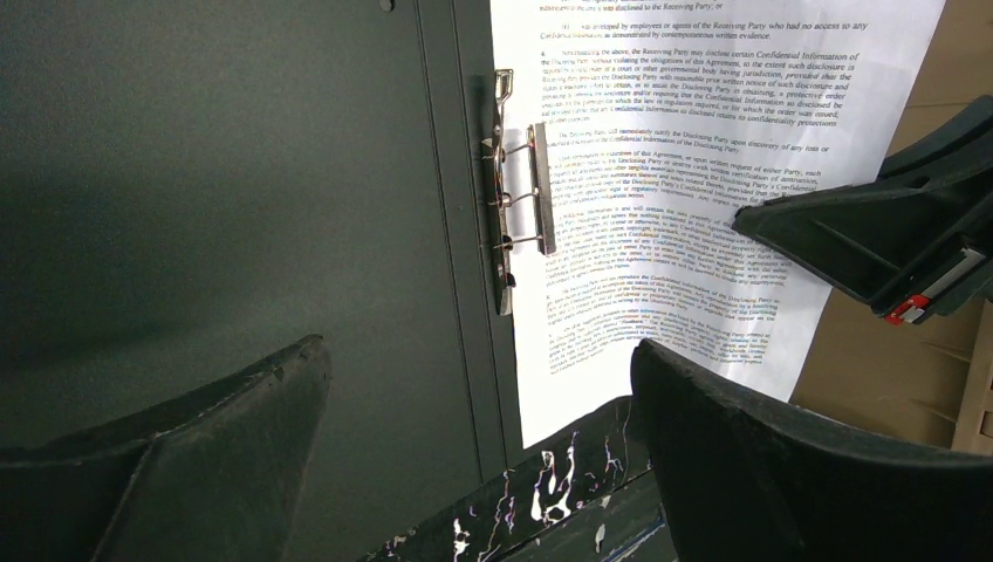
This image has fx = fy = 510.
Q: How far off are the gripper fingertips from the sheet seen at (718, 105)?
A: ~210 mm
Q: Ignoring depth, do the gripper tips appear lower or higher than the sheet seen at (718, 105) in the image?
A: lower
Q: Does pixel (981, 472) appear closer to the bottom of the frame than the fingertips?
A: yes
